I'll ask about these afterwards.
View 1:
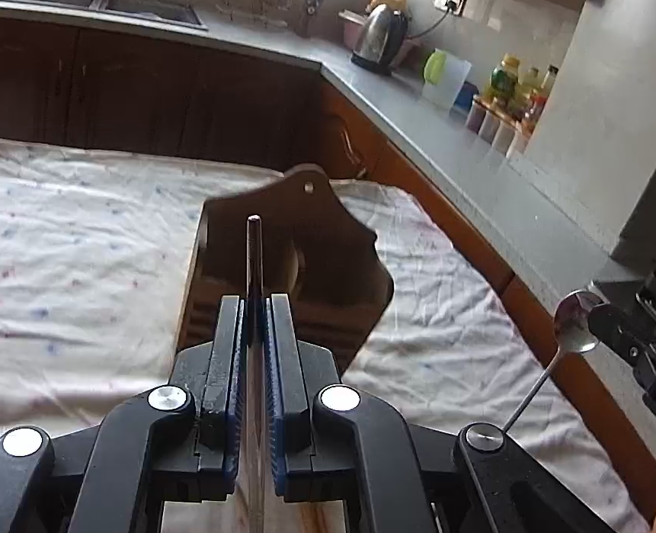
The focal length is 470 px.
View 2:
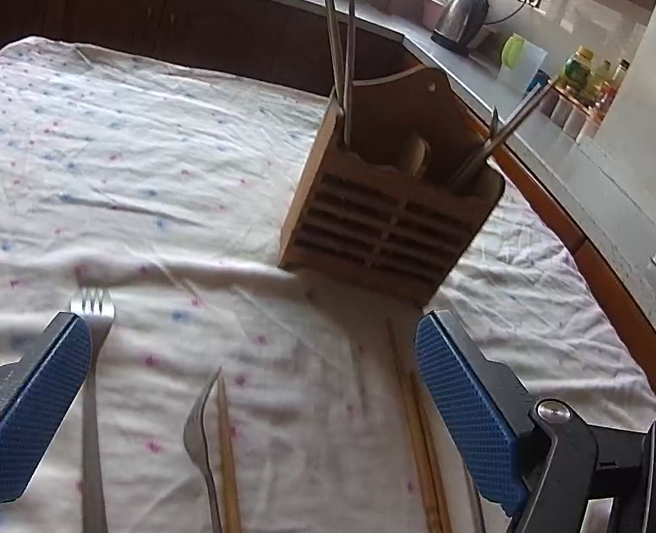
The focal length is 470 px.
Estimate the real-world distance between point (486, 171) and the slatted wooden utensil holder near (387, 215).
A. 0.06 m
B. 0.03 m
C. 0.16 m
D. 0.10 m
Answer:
D
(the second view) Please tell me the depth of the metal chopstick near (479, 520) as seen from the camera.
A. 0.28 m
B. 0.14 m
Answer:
A
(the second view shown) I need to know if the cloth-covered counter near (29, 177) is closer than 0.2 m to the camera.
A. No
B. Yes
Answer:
A
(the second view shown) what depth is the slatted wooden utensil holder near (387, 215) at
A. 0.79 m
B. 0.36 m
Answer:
B
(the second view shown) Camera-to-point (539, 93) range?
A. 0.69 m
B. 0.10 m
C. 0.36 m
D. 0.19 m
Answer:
C
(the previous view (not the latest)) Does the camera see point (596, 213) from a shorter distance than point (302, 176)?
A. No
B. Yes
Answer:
A
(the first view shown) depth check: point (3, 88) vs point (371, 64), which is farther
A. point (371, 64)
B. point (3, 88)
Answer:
A
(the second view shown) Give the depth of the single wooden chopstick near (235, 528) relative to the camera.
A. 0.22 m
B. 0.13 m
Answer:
A
